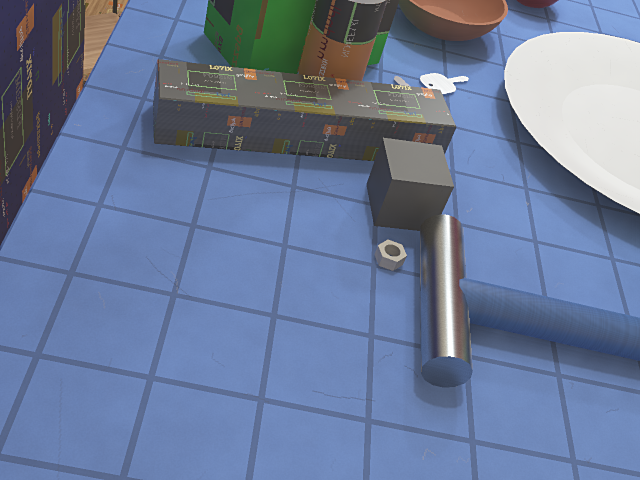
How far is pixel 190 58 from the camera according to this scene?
0.594 metres

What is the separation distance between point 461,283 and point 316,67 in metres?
0.200

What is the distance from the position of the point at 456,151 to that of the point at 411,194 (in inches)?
4.39

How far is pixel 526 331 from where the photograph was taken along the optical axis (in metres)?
0.459

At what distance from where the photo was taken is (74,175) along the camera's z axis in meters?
0.480

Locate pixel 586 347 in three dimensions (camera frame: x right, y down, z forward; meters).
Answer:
(0.154, 0.062, 0.465)

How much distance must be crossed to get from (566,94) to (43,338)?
0.476 meters

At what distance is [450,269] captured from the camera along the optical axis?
45.8 cm

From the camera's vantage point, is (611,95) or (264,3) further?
(611,95)

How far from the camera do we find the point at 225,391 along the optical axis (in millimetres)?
398

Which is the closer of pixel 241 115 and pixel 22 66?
pixel 241 115

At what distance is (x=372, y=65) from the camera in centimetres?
64.6

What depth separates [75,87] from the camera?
1.193 metres

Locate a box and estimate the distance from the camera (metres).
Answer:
(291, 112), 0.515 metres

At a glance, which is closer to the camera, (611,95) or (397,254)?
(397,254)

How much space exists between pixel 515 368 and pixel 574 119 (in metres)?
0.279

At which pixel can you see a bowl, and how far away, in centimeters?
(457, 12), 73.5 centimeters

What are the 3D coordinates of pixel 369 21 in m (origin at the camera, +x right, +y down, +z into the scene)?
(0.033, -0.146, 0.537)

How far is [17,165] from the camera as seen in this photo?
0.984m
